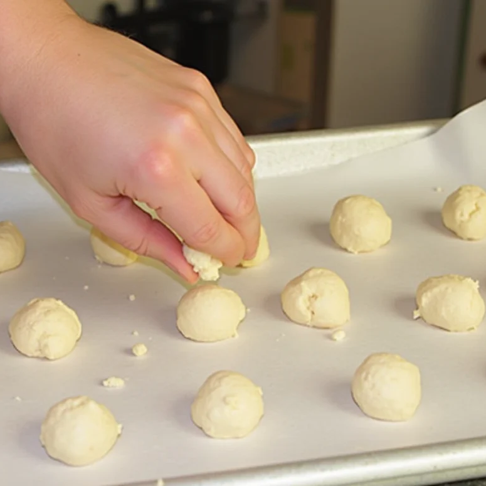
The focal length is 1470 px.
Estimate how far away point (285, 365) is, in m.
0.695
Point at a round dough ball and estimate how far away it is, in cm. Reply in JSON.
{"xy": [79, 431], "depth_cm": 60.8}
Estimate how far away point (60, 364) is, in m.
0.698
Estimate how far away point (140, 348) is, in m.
0.703
